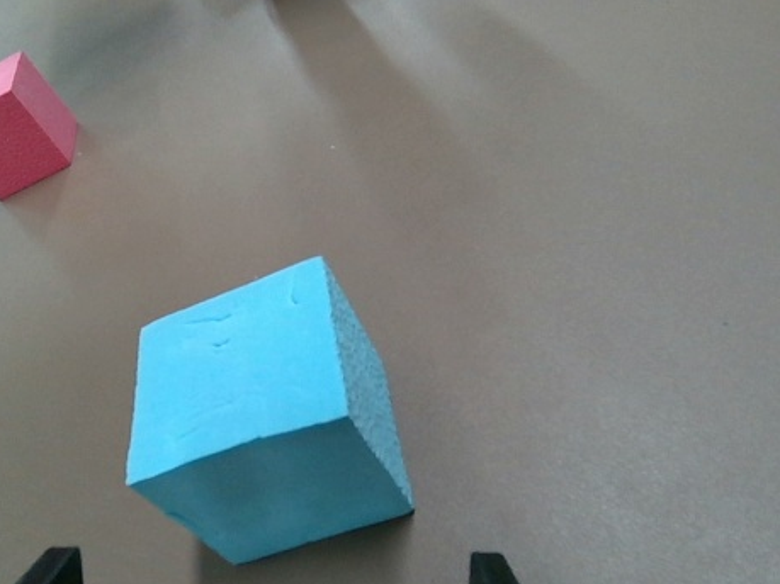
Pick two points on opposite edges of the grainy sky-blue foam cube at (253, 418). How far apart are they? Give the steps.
Physical span ~ 8.1 cm
Endpoints: (217, 298), (292, 547)
Apparent span = sqrt((292 - 217)**2 + (547 - 298)**2) = 260 px
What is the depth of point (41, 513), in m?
0.259
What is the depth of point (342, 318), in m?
0.194
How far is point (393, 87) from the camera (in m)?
0.351
